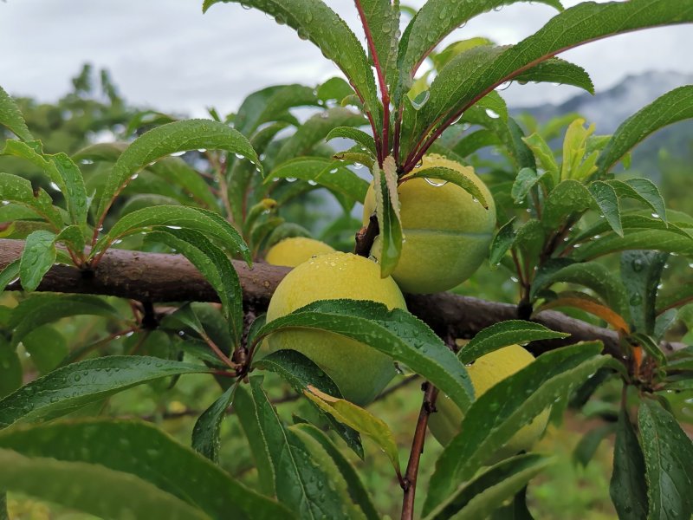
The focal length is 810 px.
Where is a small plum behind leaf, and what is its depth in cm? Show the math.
Pixel: (331, 346)
Edge pixels: (315, 257), (365, 403)
Apparent size = √((365 - 315)² + (403 - 257)²) = 154 px
True size ≈ 4.9 cm
Depth = focal length · true size / apparent size = 810 · 4.9 / 154 = 25.8 cm
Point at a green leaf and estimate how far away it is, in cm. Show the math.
Pixel: (387, 340)
Edge pixels: (302, 307), (469, 378)
Apparent size = √((469 - 302)² + (378 - 307)²) = 181 px
True size ≈ 5.0 cm
Depth = focal length · true size / apparent size = 810 · 5.0 / 181 = 22.4 cm
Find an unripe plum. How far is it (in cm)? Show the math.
Pixel: (439, 230)
Edge pixels: (427, 291), (453, 161)
Apparent size = √((453 - 427)² + (291 - 161)²) = 133 px
True size ≈ 4.6 cm
Depth = focal length · true size / apparent size = 810 · 4.6 / 133 = 28.0 cm
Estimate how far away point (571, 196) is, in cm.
28.2
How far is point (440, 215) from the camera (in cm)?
28.3
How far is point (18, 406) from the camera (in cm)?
23.7
